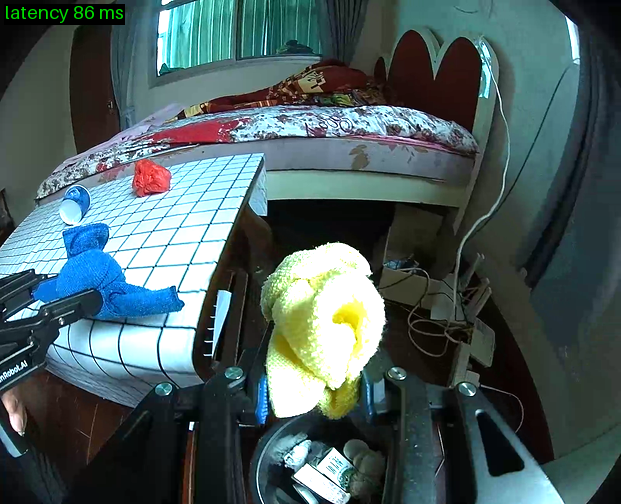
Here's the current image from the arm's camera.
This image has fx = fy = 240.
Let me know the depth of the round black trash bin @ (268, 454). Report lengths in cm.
~25.2 cm

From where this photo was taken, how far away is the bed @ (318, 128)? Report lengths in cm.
~56.0 cm

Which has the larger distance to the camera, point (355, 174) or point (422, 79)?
point (422, 79)

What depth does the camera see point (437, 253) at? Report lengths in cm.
~78.3 cm

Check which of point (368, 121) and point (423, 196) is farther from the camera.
point (423, 196)

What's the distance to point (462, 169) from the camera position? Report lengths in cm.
~64.3 cm

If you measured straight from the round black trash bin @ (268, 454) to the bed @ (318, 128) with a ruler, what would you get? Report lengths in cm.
~70.6 cm

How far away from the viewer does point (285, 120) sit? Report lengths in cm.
~56.2 cm

